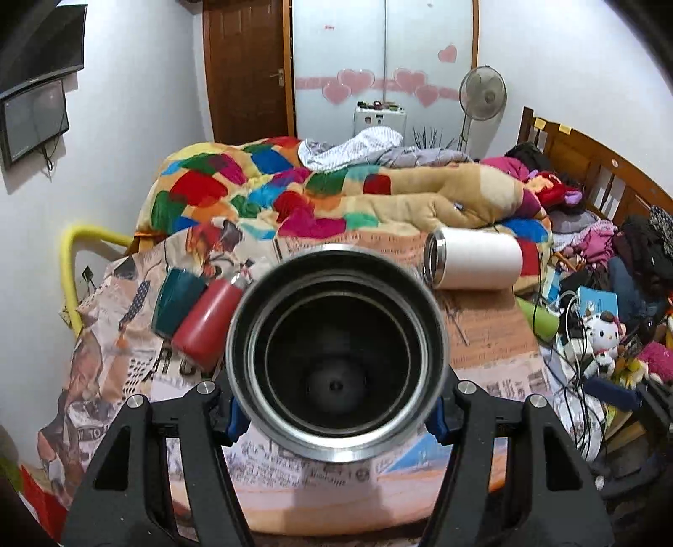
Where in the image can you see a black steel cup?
[337, 354]

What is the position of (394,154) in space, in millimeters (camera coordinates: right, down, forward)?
(187, -384, 773)

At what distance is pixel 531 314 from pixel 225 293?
595mm

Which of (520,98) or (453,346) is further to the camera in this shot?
(520,98)

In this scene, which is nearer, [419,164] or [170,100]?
[419,164]

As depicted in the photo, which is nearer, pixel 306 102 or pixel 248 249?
pixel 248 249

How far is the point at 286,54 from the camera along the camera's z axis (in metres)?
1.386

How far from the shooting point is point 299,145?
3.196 feet

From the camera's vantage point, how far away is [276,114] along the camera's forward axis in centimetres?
223.9

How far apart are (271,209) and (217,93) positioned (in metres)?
2.330

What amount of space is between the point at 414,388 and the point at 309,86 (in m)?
2.151

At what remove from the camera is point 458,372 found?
265 millimetres

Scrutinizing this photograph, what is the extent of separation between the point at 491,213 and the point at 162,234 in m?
0.939

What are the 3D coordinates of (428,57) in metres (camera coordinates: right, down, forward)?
(0.733, -1.710, 1.439)

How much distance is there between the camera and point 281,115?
225.6 cm

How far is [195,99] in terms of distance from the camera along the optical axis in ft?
6.244

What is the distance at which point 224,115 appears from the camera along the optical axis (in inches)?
85.69

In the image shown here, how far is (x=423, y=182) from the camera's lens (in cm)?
68.3
